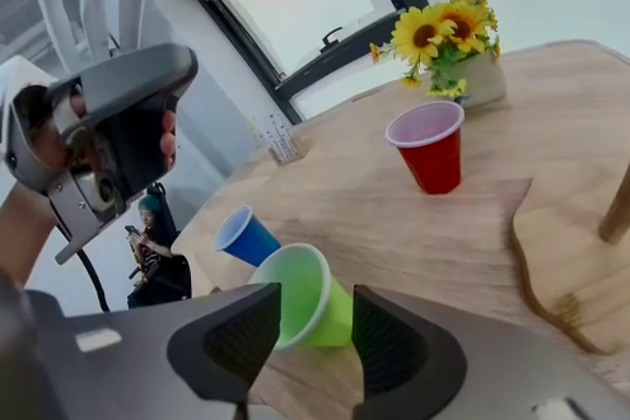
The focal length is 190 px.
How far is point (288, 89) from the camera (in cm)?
109.6
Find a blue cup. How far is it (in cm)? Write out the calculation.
Pixel: (245, 239)
Endpoints: (228, 253), (262, 224)
Size in pixels = √((262 - 228)² + (253 - 224)²) = 45 px
Actual size ≈ 5.6 cm
Depth = focal length × actual size / size in pixels = 190 × 5.6 / 45 = 23.6 cm
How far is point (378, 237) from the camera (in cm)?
19.6
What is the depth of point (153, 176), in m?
0.134
